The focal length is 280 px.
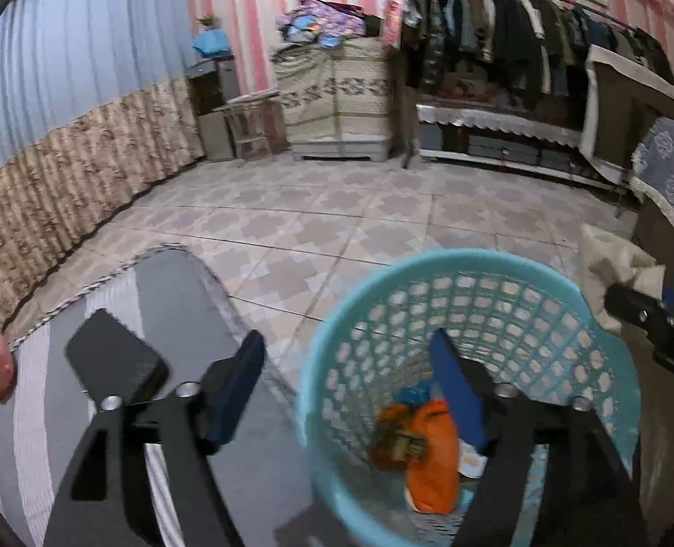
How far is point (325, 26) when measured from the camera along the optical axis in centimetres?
130.1

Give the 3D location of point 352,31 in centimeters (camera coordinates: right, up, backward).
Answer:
(8.4, 150.9, -129.7)

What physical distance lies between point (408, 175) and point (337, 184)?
1.426 feet

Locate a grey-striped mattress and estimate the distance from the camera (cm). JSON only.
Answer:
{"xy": [185, 292], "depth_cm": 27.4}

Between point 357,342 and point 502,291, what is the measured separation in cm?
14.7

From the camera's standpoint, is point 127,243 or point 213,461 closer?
point 213,461

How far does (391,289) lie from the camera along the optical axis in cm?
23.0

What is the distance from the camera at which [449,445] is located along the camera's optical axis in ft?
0.819

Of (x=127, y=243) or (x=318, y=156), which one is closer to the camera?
(x=127, y=243)

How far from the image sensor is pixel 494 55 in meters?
1.034

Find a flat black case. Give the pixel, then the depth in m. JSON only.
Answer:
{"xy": [114, 361], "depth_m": 0.187}

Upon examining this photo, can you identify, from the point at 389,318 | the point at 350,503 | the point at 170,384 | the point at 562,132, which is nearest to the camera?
the point at 350,503

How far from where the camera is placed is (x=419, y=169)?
167.1 centimetres

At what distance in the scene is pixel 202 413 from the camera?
6.7 cm

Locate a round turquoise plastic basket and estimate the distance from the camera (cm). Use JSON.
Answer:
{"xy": [553, 301], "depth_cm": 20.4}

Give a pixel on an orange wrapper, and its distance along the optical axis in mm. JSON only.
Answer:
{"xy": [431, 457], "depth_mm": 245}

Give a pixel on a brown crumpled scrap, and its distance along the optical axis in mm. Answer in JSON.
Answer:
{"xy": [399, 444], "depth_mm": 268}

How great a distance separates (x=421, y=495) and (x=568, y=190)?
1.976 meters

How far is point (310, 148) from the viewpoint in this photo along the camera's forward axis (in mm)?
1918

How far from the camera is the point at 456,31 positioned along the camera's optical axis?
1022mm

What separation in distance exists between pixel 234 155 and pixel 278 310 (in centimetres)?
207.6

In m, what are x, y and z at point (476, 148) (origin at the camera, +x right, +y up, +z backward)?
(0.907, 0.810, -1.567)
